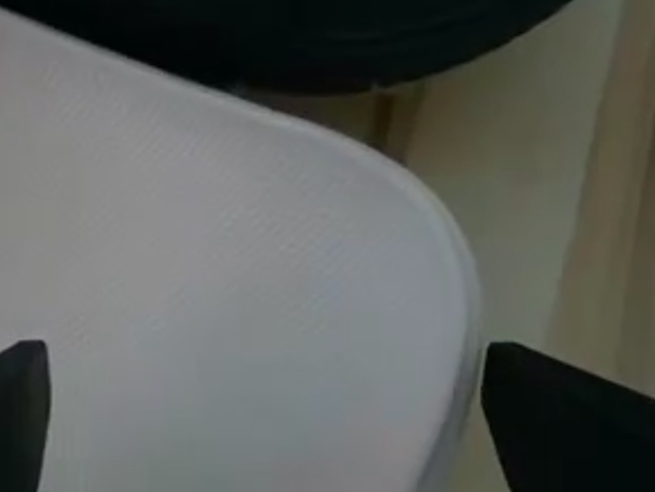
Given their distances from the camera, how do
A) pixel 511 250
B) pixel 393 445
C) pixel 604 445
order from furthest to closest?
pixel 511 250, pixel 393 445, pixel 604 445

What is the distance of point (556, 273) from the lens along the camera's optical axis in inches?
7.56

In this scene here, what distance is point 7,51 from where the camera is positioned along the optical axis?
0.463ft

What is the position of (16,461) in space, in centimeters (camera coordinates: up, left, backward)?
(-2.7, 3.8, -8.5)

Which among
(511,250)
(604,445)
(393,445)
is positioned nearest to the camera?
(604,445)

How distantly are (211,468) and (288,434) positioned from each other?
1.6 centimetres

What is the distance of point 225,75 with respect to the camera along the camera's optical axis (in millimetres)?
150

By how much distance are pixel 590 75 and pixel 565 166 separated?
0.081ft

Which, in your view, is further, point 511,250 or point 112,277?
point 511,250

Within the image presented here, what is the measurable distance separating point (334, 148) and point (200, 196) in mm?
27

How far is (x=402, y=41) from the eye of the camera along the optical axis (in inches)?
5.52

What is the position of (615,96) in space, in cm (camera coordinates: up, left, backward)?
(3.8, -7.1, -19.9)

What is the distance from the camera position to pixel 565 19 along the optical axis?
201mm

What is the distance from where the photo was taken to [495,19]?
0.14 meters

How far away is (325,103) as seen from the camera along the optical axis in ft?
0.64

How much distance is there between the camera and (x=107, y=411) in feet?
0.46

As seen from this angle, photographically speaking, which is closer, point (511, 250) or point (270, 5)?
point (270, 5)

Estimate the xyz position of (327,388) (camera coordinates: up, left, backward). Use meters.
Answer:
(-0.026, 0.001, -0.134)

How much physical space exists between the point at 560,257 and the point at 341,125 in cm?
6.3

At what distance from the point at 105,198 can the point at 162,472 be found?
0.06 metres

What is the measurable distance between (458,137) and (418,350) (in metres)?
0.08

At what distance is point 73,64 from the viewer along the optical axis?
141 mm
